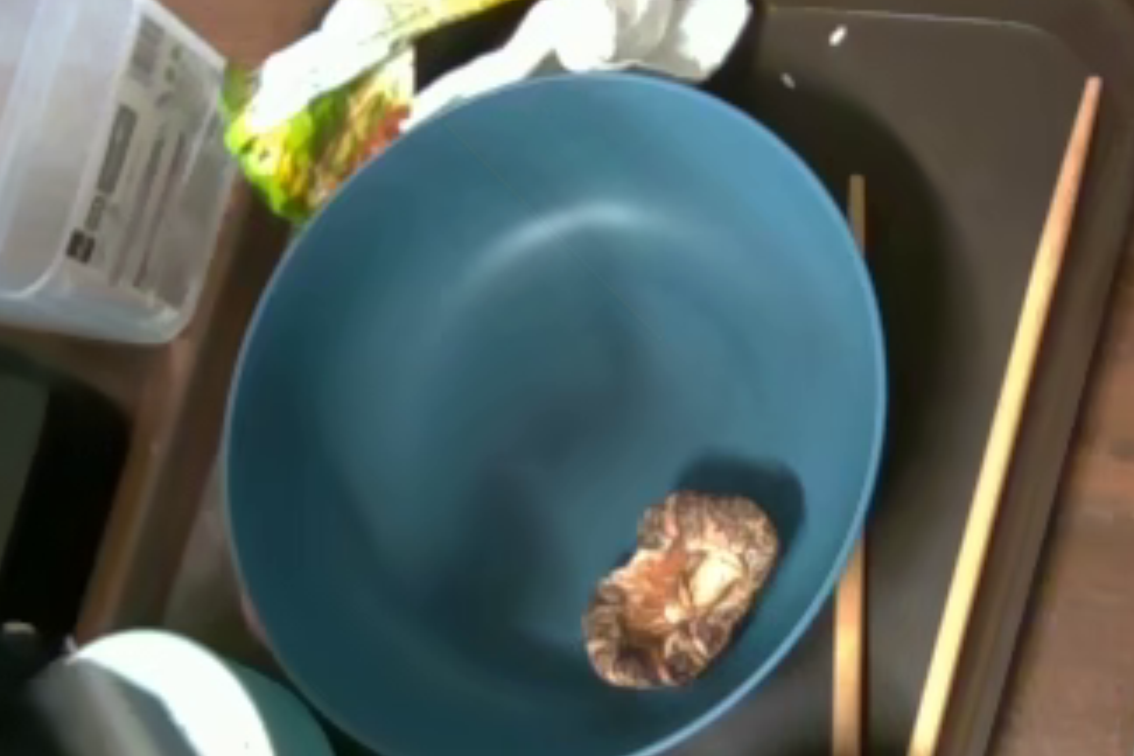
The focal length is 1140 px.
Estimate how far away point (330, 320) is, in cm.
36.3
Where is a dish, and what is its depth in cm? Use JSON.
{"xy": [495, 390], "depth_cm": 37.3}
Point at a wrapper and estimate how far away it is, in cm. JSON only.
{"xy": [369, 40], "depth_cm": 36.7}
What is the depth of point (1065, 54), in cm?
32.5
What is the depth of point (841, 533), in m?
0.28
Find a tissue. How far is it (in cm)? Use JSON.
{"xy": [649, 5], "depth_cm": 33.5}
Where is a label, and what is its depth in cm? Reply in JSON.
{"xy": [110, 190], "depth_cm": 38.2}
